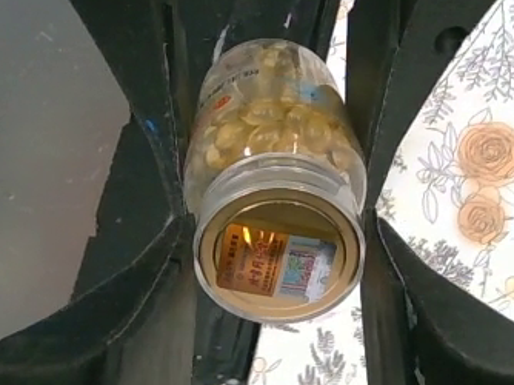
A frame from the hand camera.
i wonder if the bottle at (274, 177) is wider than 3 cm Yes.
